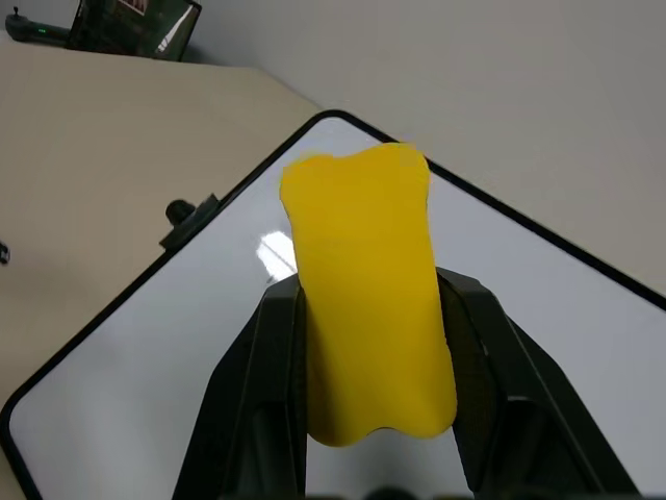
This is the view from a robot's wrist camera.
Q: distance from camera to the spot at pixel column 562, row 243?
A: about 15.2 centimeters
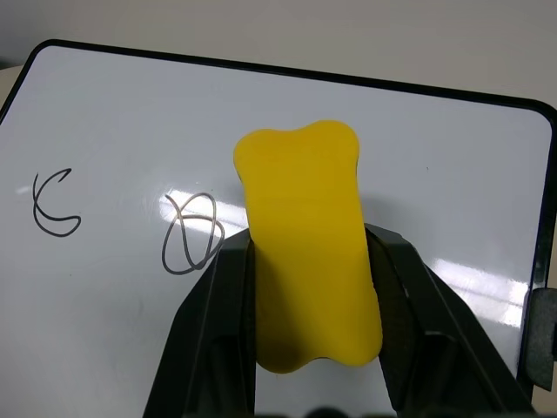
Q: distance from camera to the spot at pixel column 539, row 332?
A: about 12.1 centimeters
